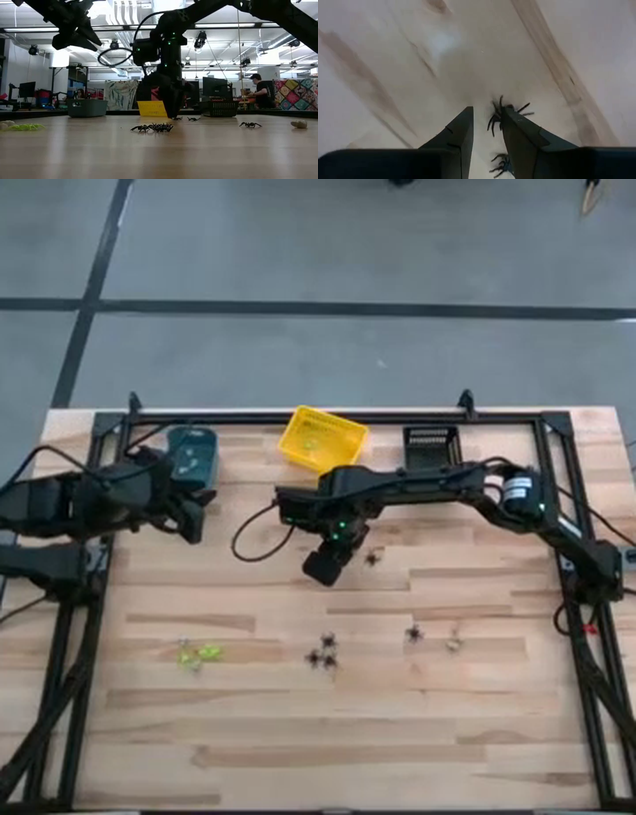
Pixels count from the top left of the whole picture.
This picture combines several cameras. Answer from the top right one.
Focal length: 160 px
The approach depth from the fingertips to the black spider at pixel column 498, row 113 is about 0.008 m.
